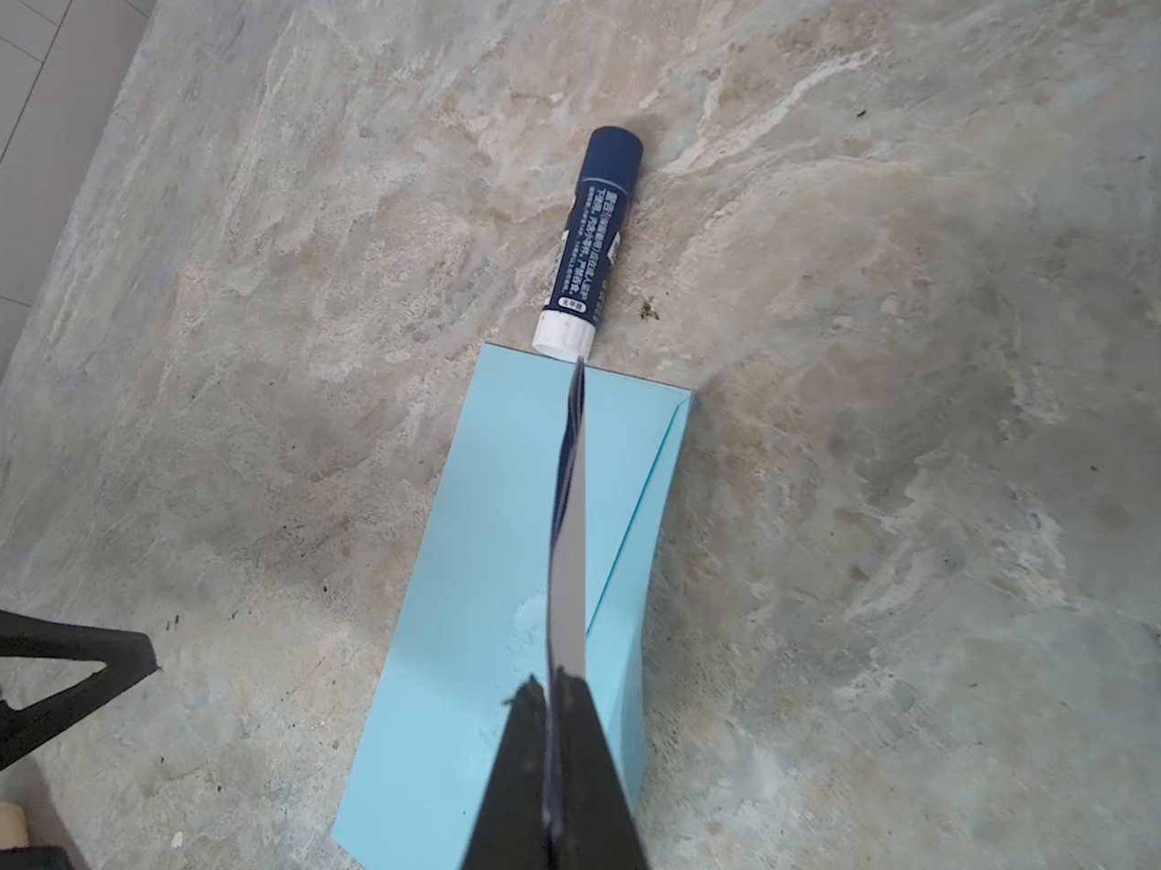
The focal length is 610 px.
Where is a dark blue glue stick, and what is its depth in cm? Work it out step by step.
Pixel: (567, 321)
Endpoints: (558, 357), (623, 130)
Size in pixels = √((623 − 558)² + (357 − 130)²) = 236 px
Real size ≈ 10.0 cm
Distance = focal length × real size / size in pixels = 610 × 10.0 / 236 = 25.8 cm
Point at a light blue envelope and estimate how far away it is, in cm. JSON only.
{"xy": [471, 630], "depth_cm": 26.7}
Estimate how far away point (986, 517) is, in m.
0.193
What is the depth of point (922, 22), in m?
0.242
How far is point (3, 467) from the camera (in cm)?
51.2
